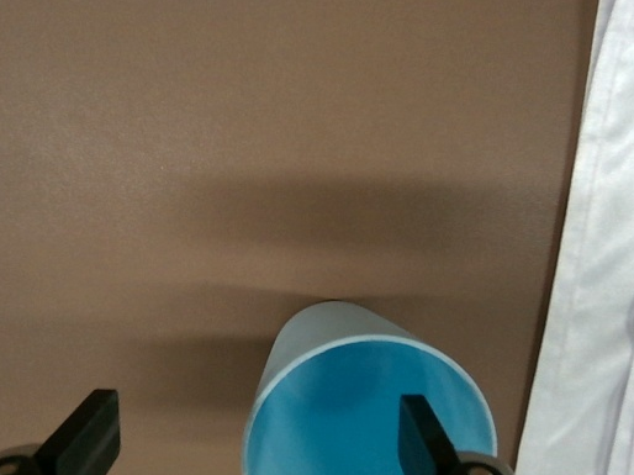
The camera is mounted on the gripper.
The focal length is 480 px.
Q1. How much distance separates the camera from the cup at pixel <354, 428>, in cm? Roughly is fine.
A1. About 21 cm from the camera.

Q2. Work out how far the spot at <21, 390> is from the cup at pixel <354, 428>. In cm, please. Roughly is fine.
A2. It's about 15 cm.

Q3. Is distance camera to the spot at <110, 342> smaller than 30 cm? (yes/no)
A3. Yes.

